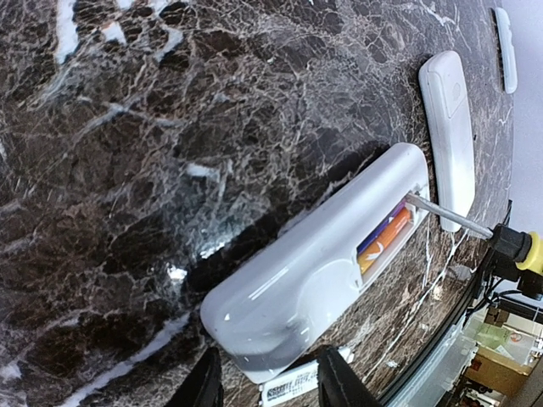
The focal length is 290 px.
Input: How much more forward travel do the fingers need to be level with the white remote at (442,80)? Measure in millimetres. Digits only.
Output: 94
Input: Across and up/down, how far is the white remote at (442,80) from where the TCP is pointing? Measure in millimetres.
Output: right: 102, up: 98
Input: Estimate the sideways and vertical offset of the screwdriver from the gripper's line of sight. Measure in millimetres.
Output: right: 106, up: 34
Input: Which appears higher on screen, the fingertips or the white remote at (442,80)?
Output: the white remote at (442,80)
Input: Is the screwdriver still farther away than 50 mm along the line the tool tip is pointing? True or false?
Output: false
